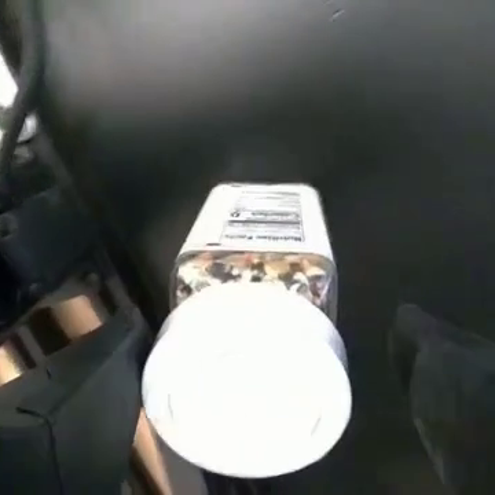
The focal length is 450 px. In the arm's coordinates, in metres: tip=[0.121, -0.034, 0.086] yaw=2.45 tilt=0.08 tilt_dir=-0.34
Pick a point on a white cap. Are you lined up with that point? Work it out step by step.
White cap: pixel (249, 400)
Where the gripper would land: (268, 330)
Error right in the picture ≈ -0.003 m
Error up in the picture ≈ 0.002 m
Picture right, in the arm's axes = (cos(yaw), sin(yaw)) = (cos(2.45), sin(2.45)) = (-0.770, 0.638)
Picture up, in the arm's axes = (-sin(yaw), cos(yaw)) = (-0.638, -0.770)
Move = error right × picture right + error up × picture up = -0.003 × (-0.770, 0.638) + 0.002 × (-0.638, -0.770) = (0.001, -0.003) m
New position = tip + move = (0.121, -0.034) + (0.001, -0.003) = (0.122, -0.037) m
Distance to move = √(0.001² + (-0.003)²) = 0.003 m
Lined up (within 0.02 m)? 0.003 < 0.02, so yes
